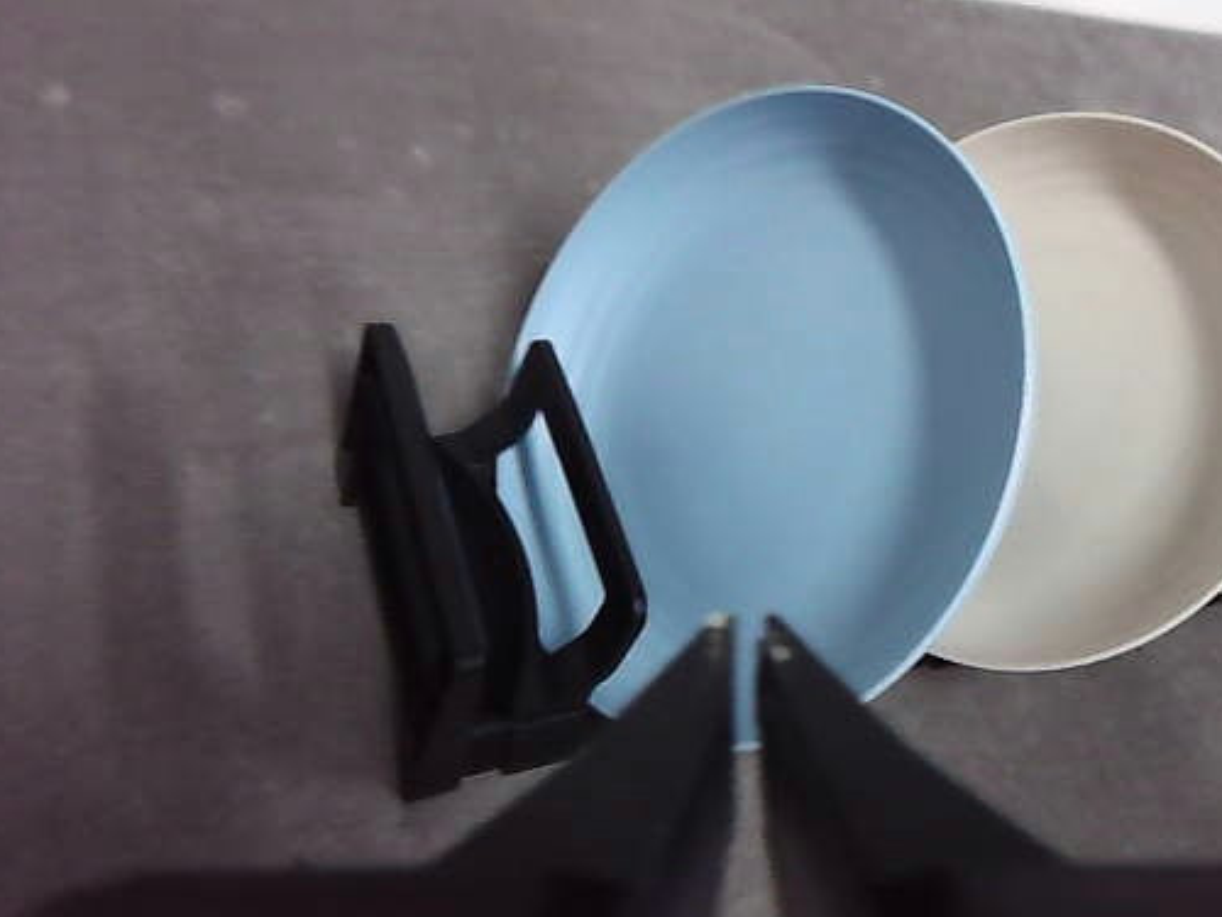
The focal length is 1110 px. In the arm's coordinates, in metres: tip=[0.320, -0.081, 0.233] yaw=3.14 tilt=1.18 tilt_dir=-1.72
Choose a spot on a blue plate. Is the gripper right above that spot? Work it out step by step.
Blue plate: pixel (780, 311)
Where the gripper would land: below the image
Gap right in the image: about 0.049 m
Gap up in the image: about 0.209 m
Image right, in the arm's axes = (cos(yaw), sin(yaw)) = (cos(3.14), sin(3.14)) = (-1.000, 0.002)
Image up, in the arm's axes = (-sin(yaw), cos(yaw)) = (-0.002, -1.000)
Move = gap right * image right + gap up * image up = 0.049 * (-1.000, 0.002) + 0.209 * (-0.002, -1.000) = (-0.049, -0.209) m
New position = tip + move = (0.320, -0.081) + (-0.049, -0.209) = (0.271, -0.290) m
Length of the move = sqrt((-0.049)^2 + (-0.209)^2) = 0.215 m
Lined up (within 0.02 m)? 0.215 >= 0.02, so no
